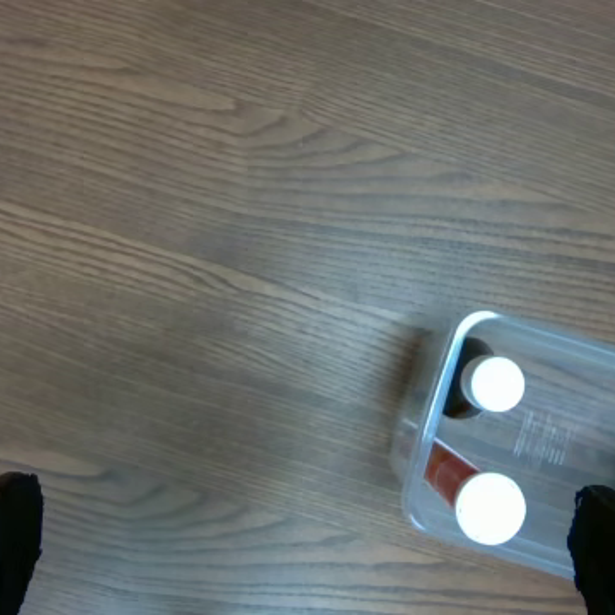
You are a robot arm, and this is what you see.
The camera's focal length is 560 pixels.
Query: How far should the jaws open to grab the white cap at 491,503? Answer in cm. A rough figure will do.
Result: 3 centimetres.
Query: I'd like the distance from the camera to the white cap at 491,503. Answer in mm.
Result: 266 millimetres.
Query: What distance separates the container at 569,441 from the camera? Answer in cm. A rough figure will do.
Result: 41 centimetres.
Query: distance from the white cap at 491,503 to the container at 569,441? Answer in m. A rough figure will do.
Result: 0.18 metres.
